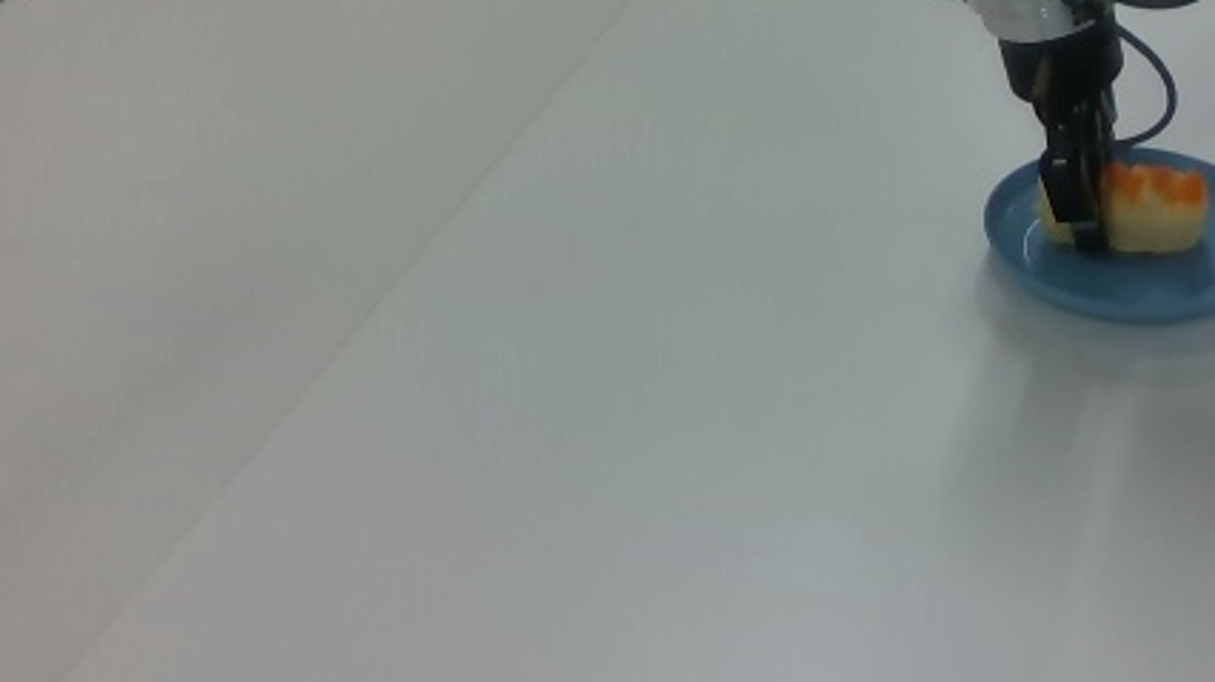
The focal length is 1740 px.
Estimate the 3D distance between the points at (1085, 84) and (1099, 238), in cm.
12.5
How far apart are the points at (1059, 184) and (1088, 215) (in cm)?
3.3
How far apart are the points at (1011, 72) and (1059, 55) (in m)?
0.042
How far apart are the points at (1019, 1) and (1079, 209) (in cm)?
15.6
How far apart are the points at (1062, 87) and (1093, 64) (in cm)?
2.4
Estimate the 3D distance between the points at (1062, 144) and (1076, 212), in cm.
5.1
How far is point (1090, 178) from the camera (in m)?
1.152
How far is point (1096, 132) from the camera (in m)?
1.142
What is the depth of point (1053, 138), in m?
1.131
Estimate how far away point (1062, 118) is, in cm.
112.3
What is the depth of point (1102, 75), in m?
1.109
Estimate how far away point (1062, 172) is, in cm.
111.5
